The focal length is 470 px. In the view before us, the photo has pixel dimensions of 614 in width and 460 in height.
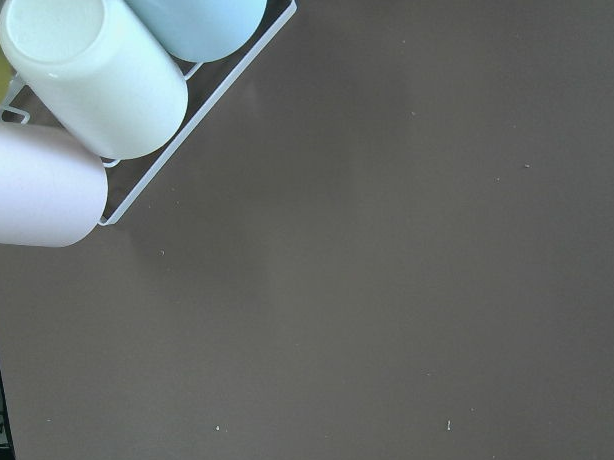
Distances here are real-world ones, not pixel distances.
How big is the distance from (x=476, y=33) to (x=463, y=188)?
11.0 centimetres

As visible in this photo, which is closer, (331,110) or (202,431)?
(331,110)

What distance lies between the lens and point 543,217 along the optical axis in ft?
1.113

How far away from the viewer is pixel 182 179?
36.9 centimetres

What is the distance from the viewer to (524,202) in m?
0.340

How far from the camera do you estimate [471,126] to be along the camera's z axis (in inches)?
13.35

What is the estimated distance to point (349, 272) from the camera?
1.183ft

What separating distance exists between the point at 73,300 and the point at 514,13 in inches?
16.03

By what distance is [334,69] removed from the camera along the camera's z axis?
347 mm

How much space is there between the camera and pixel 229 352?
0.379m

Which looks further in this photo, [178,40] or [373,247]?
[373,247]

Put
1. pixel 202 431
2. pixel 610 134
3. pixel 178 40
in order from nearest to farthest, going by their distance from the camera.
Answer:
pixel 178 40
pixel 610 134
pixel 202 431

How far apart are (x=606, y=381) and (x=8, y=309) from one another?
0.486 metres

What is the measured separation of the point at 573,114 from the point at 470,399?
0.737ft

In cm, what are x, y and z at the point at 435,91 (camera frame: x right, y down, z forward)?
(9.4, -10.1, 34.0)

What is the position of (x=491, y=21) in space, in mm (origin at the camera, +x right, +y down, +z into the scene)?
(131, -148, 330)

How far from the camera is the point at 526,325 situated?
34.9cm

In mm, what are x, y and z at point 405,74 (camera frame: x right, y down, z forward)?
(72, -114, 341)

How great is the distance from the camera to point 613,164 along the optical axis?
330 millimetres

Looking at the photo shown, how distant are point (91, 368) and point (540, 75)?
16.60 inches

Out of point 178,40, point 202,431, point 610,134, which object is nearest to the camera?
point 178,40

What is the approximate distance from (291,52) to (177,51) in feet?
0.370

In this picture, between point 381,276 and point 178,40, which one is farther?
point 381,276
